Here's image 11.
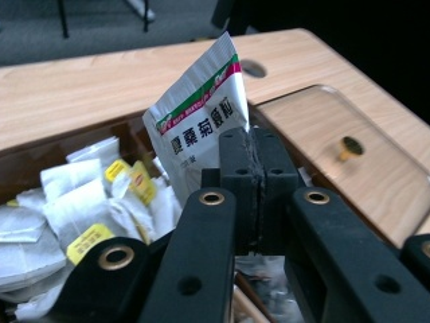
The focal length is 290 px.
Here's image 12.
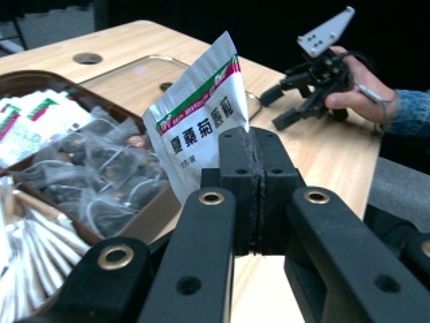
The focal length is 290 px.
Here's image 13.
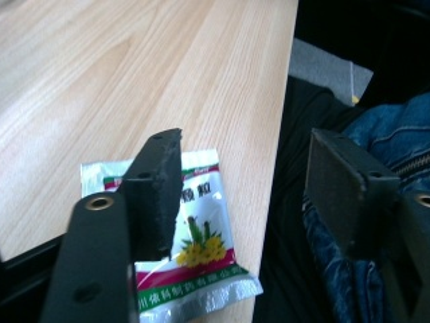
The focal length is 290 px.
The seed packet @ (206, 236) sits 0.14 m from the camera.
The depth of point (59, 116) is 0.16 m.
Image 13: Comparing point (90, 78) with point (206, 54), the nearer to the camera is point (90, 78).
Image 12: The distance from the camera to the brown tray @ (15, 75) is 0.35 m.
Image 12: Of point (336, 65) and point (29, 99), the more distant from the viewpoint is point (336, 65).
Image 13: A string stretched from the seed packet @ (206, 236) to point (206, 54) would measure 0.15 m.
